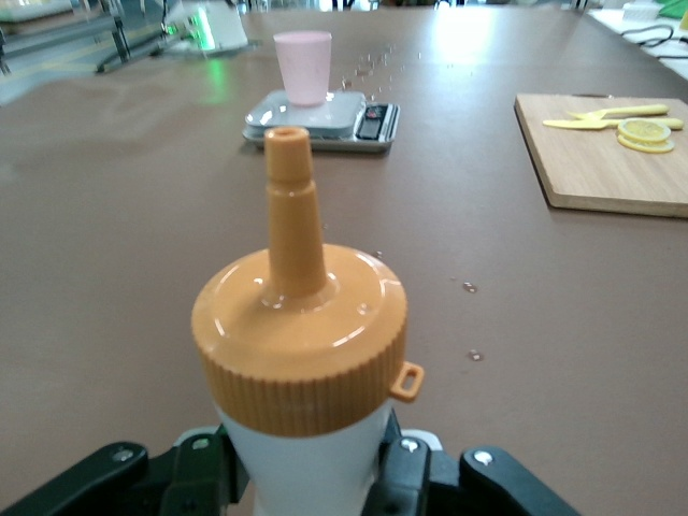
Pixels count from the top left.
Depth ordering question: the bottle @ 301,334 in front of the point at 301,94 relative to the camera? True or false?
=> True.
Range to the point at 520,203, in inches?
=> The point at 520,203 has a depth from the camera of 17.2 inches.
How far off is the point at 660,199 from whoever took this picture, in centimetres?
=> The estimated depth of the point at 660,199 from the camera is 40.5 centimetres.
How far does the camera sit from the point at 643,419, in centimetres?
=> The point at 643,419 appears at a camera distance of 24.4 centimetres.
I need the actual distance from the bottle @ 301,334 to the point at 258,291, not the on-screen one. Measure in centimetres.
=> As the crow flies, the bottle @ 301,334 to the point at 258,291 is 1.7 centimetres.
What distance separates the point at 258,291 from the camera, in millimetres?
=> The z-distance from the camera to the point at 258,291 is 96 millimetres.
